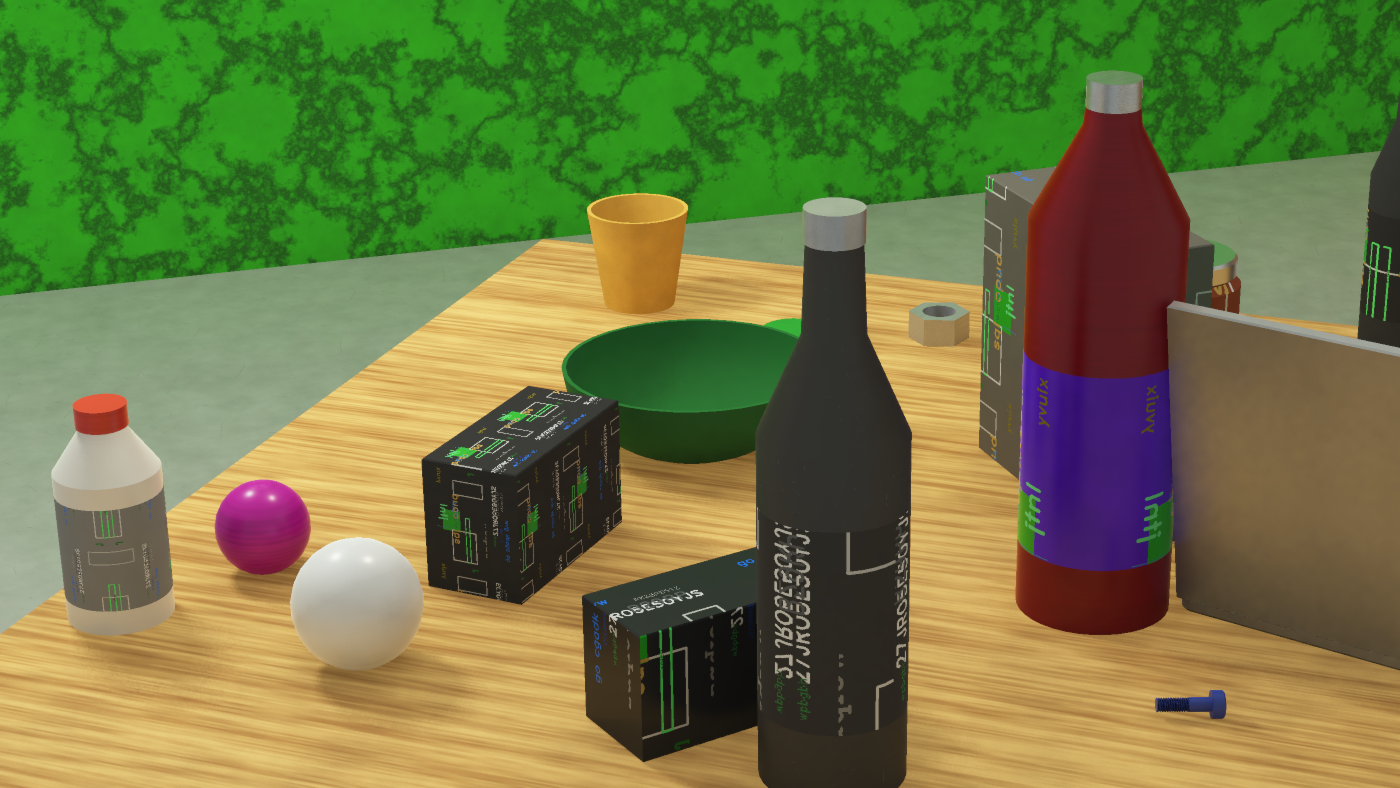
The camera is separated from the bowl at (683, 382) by 1.8 m.
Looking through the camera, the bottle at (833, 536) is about 1.3 m away.
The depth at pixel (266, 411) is 4.0 m.
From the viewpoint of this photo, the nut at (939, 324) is 1.9 m away.
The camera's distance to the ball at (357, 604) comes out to 1.4 m.
